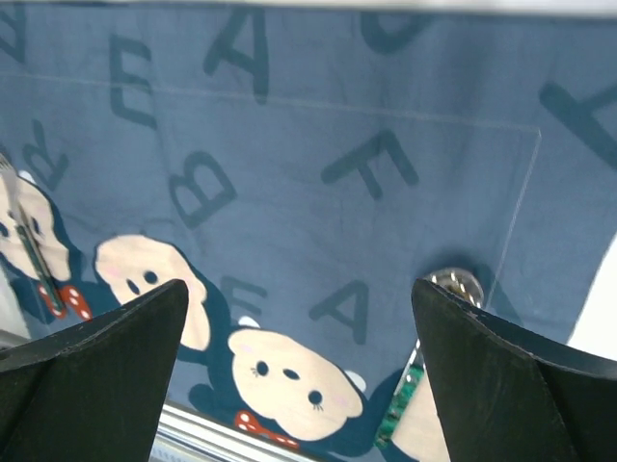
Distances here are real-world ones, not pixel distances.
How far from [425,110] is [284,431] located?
341 mm

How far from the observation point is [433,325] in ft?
0.41

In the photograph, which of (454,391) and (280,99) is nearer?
(454,391)

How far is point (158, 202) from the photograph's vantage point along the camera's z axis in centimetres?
30.9

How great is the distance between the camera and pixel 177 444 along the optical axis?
496mm

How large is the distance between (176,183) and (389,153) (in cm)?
16.6

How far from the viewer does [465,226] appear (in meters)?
0.23

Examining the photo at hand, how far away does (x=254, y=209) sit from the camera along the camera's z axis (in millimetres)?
277

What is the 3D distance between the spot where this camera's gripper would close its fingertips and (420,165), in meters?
0.12

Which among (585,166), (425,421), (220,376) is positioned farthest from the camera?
(220,376)

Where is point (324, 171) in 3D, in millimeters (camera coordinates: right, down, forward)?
(10, -40, 244)

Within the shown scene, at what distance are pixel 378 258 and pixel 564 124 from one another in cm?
12.9

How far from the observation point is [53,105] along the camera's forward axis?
1.007 feet

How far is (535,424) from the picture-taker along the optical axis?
71 mm

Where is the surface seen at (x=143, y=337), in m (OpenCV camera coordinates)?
(-0.047, 0.029, 0.107)

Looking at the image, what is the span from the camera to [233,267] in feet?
1.02

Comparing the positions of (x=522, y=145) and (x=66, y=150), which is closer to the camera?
(x=522, y=145)

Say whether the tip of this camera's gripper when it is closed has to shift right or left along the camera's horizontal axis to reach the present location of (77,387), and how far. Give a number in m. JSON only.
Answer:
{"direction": "left", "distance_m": 0.044}

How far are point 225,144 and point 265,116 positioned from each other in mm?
39

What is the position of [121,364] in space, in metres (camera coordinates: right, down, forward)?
(-0.047, 0.033, 0.095)

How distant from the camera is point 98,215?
34.4 cm

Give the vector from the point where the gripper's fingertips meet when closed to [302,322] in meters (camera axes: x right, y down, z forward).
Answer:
(-0.001, 0.053, 0.161)

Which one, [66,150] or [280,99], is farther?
[66,150]

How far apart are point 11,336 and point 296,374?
46.3 centimetres

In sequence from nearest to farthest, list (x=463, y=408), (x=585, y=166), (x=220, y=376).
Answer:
(x=463, y=408) → (x=585, y=166) → (x=220, y=376)

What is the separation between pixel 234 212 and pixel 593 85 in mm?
225

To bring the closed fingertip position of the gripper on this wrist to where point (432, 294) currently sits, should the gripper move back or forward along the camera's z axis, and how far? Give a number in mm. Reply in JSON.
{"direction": "back", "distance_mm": 21}
